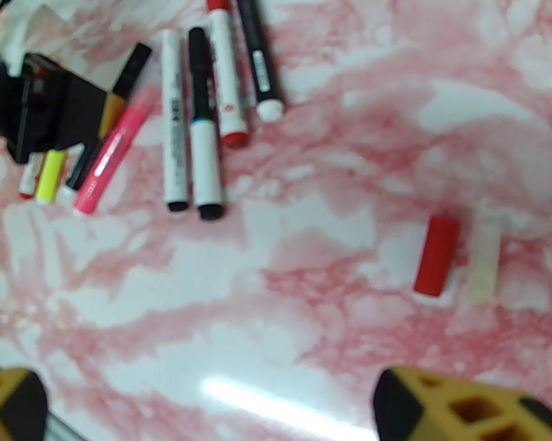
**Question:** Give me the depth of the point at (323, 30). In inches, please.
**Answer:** 10.1 in

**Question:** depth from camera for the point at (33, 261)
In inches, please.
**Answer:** 14.3 in

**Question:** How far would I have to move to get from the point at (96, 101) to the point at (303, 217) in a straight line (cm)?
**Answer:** 17.1 cm

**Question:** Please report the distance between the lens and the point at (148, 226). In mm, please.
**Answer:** 299 mm

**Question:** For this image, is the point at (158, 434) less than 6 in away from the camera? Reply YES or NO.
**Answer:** NO

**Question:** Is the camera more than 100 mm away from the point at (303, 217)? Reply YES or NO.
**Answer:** YES

